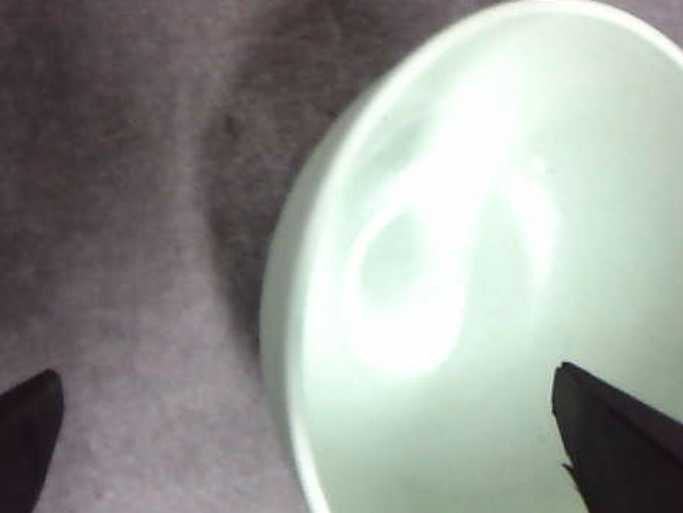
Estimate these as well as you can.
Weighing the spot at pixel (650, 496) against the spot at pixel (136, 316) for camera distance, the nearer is the spot at pixel (650, 496).
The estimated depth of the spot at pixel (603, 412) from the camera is 0.105 meters.
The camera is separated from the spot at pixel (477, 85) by 0.163 meters.
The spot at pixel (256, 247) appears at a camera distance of 0.168 meters.
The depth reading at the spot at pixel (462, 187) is 0.189 meters.
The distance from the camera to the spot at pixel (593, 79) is 0.166 meters.
